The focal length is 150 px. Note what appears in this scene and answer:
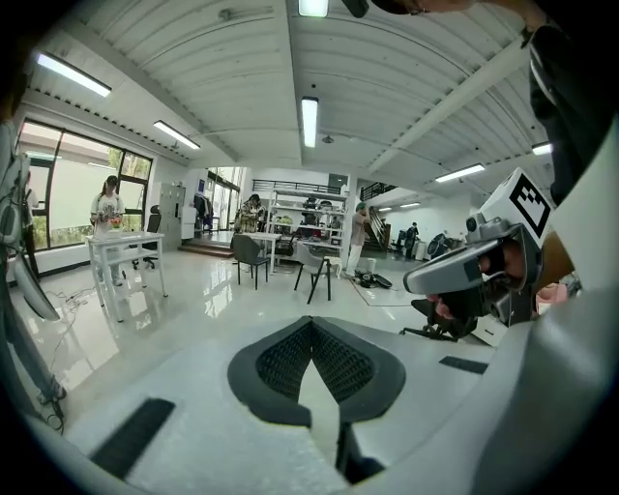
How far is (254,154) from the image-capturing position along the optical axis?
3428 mm

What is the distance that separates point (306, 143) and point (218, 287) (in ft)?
9.140

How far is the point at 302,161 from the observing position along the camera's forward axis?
3594mm

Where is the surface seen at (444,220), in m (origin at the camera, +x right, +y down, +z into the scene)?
(4.639, -0.852, 3.938)

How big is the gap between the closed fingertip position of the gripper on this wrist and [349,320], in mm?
1743

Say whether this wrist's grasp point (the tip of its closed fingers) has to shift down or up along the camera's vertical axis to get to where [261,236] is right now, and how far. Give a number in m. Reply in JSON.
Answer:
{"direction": "up", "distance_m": 0.225}

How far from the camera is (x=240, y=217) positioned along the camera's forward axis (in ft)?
8.920

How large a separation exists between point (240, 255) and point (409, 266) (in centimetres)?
487.6

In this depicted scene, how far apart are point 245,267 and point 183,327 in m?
1.920

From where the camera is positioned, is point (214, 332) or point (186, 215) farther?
point (186, 215)

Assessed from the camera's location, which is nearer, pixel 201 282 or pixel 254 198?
pixel 201 282

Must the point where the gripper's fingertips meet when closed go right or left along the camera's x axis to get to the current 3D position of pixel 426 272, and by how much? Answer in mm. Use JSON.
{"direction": "right", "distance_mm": 105}

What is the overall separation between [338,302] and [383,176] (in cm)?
378.7

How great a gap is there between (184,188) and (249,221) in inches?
109.89

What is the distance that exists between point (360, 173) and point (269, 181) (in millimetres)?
2930

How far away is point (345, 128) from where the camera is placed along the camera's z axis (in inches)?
84.85

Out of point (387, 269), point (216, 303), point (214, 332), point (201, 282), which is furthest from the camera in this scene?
point (387, 269)

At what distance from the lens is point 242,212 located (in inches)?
106.87

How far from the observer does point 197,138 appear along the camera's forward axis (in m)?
2.408

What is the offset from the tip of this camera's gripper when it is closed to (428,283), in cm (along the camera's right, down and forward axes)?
(10.6, -1.7, 0.4)

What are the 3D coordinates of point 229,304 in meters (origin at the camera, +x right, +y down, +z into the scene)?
(-0.969, 0.713, 1.584)

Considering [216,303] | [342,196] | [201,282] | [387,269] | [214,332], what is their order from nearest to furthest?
1. [214,332]
2. [216,303]
3. [201,282]
4. [342,196]
5. [387,269]

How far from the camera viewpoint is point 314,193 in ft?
11.056

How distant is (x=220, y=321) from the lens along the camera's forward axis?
1.244 metres

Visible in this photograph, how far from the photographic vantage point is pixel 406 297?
7.427 feet

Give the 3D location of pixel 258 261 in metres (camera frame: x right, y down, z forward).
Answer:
(-0.742, 0.233, 2.072)

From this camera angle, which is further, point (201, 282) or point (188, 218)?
point (188, 218)
